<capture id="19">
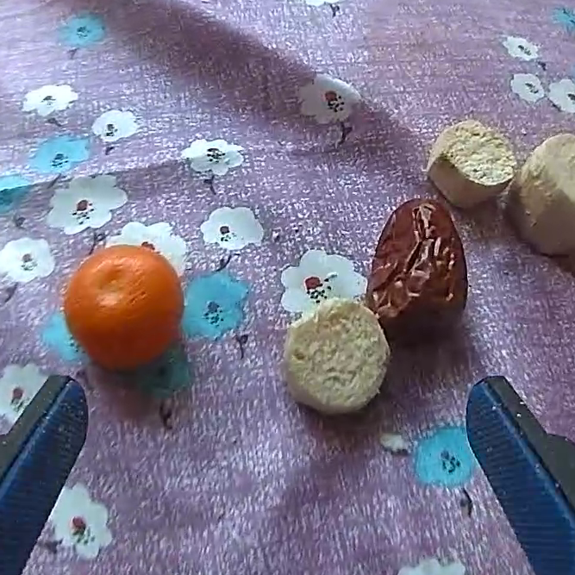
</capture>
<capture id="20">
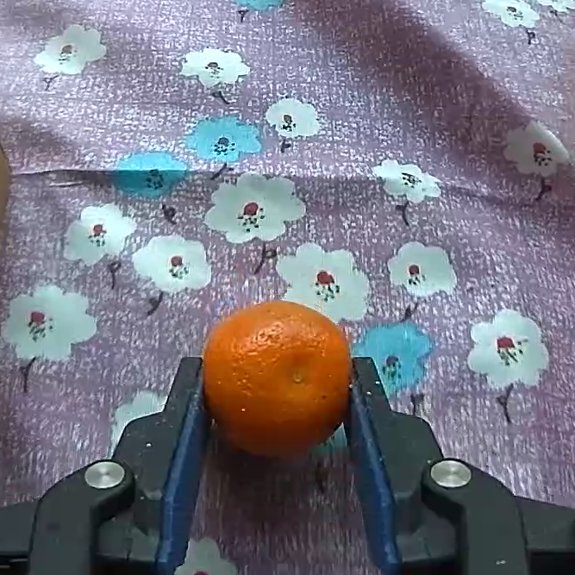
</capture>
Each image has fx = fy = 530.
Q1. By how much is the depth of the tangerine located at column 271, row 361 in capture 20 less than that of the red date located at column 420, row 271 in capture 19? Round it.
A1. 4 centimetres

